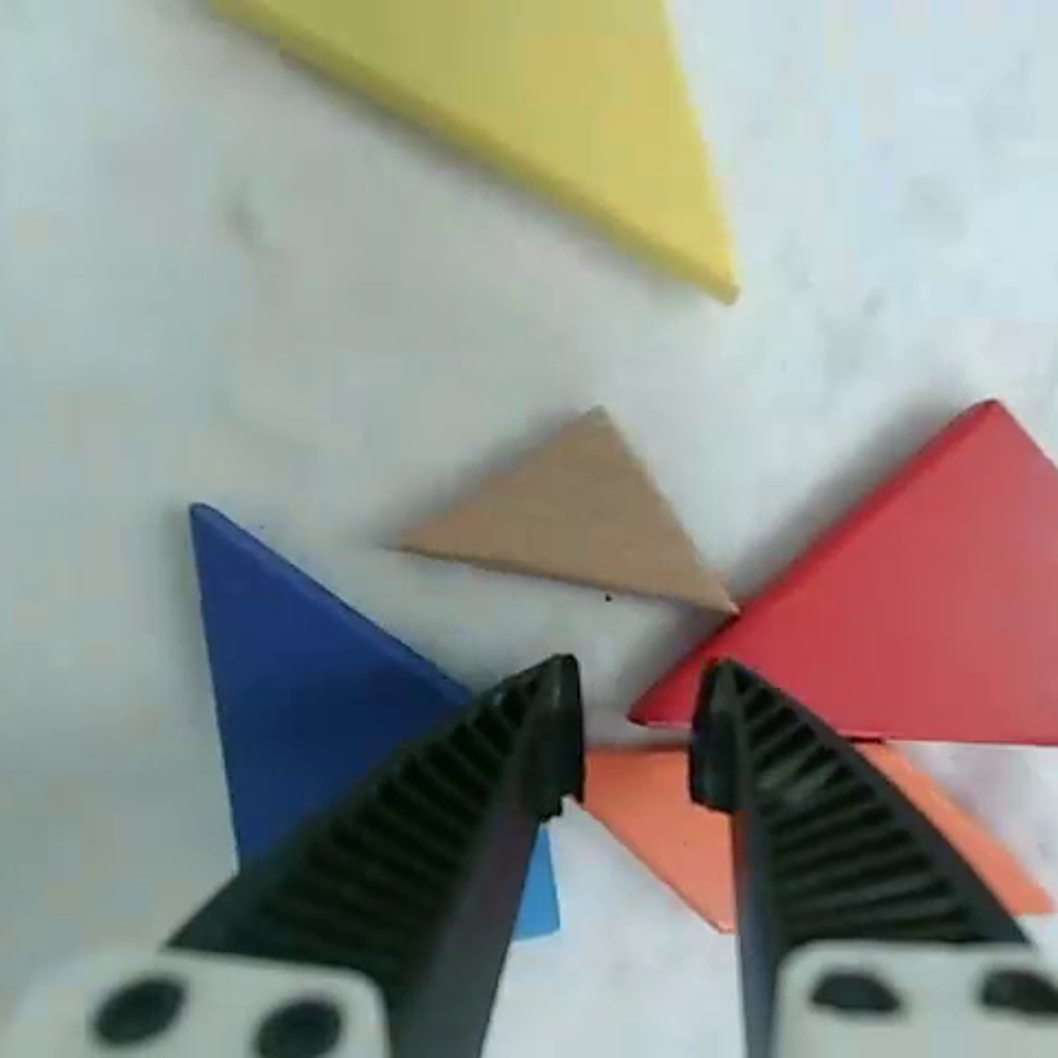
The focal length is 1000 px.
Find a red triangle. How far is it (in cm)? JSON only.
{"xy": [968, 598], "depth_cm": 15.1}
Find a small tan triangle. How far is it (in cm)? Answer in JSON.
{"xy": [569, 519], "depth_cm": 14.6}
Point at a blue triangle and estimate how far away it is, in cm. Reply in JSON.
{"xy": [305, 686], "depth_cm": 14.3}
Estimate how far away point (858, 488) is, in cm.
15.6
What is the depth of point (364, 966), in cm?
8.2
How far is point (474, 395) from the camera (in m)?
0.15
